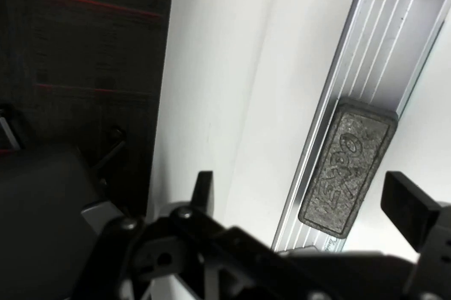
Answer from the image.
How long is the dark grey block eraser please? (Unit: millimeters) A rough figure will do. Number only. 122
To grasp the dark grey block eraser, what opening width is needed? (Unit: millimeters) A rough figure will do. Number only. 47
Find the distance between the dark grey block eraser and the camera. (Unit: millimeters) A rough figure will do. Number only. 256
